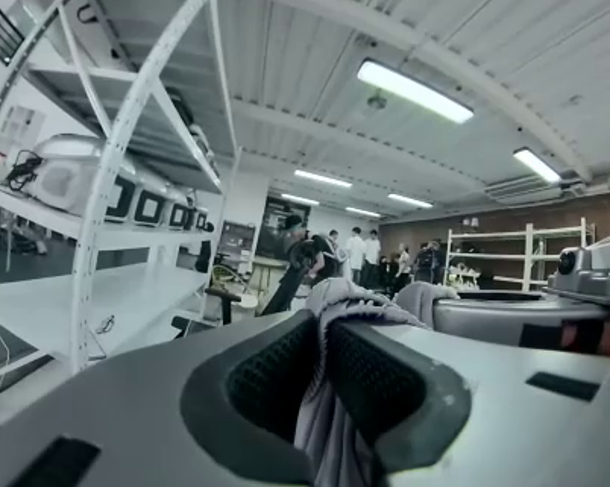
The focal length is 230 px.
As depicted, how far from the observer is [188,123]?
1.037 metres

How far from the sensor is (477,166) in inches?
124.78

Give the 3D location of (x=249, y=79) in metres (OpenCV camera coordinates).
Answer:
(-0.718, -1.992, 2.339)

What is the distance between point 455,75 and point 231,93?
110.41 inches

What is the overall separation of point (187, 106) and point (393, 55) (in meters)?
1.827

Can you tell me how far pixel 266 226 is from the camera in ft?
17.741

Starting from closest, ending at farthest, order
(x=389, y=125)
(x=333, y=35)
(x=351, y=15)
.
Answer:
(x=351, y=15), (x=333, y=35), (x=389, y=125)

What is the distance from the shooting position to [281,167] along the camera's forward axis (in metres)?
4.763

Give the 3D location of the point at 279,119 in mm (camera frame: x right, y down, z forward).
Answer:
(-378, -1769, 2956)

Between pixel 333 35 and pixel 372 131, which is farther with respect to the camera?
pixel 372 131

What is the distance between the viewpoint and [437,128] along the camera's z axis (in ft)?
8.201

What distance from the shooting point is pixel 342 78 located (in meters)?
2.031

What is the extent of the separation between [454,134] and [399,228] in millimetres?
2920

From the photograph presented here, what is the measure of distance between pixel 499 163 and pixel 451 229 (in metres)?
2.049

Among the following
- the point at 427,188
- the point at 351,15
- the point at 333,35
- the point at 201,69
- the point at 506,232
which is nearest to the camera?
the point at 201,69

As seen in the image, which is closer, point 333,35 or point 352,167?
point 333,35

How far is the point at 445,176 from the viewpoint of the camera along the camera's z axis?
3625 mm

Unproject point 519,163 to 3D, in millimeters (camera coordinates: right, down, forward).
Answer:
(3427, -1129, 2639)

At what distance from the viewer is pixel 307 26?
1428mm

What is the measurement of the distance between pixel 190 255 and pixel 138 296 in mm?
4592

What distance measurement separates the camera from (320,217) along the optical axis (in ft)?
16.882

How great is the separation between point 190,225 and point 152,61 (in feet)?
4.925
